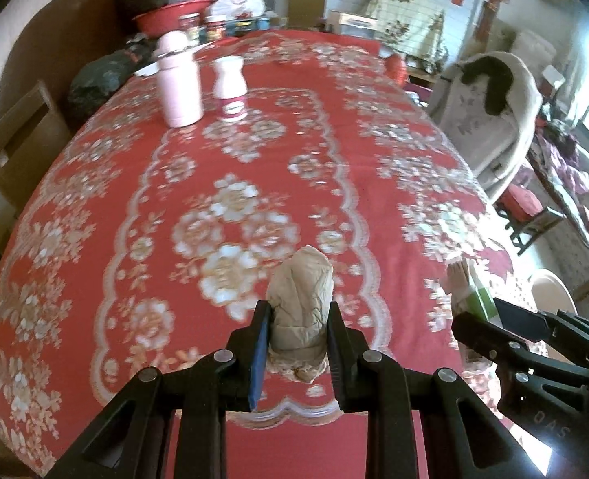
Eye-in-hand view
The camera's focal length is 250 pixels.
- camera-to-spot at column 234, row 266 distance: 9 inches.
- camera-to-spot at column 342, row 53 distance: 25 inches.
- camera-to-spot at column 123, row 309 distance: 7 inches.
